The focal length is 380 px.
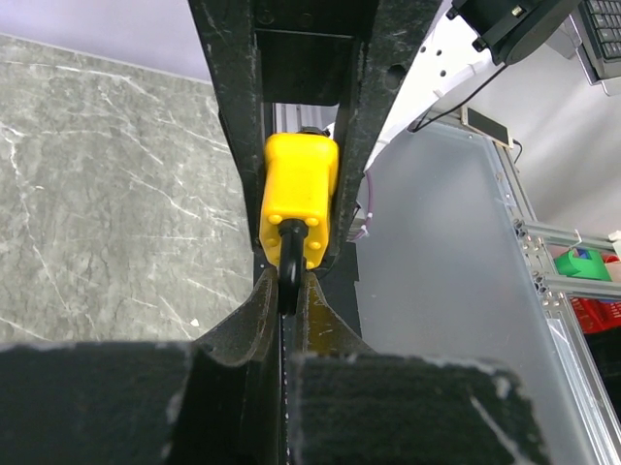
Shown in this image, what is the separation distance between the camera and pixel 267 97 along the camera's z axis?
7.40 inches

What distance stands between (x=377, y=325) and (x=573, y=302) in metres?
0.596

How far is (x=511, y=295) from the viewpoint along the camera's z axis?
0.682 m

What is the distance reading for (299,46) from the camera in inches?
6.06

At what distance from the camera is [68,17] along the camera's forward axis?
1.950 feet

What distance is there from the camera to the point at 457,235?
27.72 inches

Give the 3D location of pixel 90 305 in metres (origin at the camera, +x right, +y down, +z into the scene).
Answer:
(-0.253, 0.082, 0.435)

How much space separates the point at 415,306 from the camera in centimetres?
59.2

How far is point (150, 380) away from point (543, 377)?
74.3 centimetres

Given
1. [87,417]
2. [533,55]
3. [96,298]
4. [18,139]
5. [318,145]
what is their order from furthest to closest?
[533,55], [18,139], [96,298], [318,145], [87,417]

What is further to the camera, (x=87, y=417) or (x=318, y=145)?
(x=318, y=145)

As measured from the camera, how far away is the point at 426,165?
769mm

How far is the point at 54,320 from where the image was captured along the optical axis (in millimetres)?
416

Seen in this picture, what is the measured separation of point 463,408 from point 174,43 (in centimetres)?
74.3

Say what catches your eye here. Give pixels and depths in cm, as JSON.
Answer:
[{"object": "yellow padlock", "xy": [298, 195], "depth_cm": 13.2}]

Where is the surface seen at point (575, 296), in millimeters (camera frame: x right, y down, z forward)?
(526, 122, 740)

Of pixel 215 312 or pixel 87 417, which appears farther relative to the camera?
pixel 215 312

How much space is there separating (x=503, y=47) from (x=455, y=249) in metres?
0.382
